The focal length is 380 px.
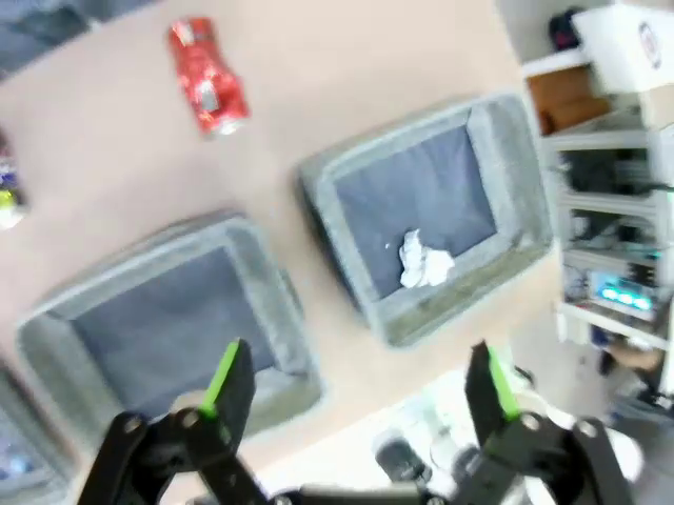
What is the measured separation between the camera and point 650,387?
1.702m

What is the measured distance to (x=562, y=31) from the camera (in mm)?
1457

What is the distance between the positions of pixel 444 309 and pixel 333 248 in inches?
6.10

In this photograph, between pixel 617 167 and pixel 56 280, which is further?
pixel 617 167

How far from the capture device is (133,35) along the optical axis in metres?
0.321

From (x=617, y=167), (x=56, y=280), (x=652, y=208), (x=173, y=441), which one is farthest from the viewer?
(x=617, y=167)

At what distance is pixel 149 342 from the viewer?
0.386 meters

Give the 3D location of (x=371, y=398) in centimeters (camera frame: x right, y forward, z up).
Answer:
(4.1, 50.6, -19.4)

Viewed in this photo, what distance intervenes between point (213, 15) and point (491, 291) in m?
0.456

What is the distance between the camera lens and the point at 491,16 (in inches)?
18.00

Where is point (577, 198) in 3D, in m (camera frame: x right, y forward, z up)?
(1.034, 1.441, 0.263)

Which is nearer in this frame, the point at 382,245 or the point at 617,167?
the point at 382,245

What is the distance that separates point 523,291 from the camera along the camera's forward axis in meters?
0.567

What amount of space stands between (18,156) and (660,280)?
1859mm

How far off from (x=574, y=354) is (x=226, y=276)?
7.717ft

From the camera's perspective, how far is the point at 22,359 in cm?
27.2

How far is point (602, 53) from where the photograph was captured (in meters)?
0.940

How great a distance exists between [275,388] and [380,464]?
416mm

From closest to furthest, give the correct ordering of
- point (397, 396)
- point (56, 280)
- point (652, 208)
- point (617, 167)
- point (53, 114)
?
1. point (53, 114)
2. point (56, 280)
3. point (397, 396)
4. point (652, 208)
5. point (617, 167)

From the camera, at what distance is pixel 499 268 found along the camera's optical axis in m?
0.481

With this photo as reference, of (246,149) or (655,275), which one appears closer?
(246,149)

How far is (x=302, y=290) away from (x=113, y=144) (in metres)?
0.271

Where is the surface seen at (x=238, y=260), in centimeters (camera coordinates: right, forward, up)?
(-11.1, 40.2, -0.2)
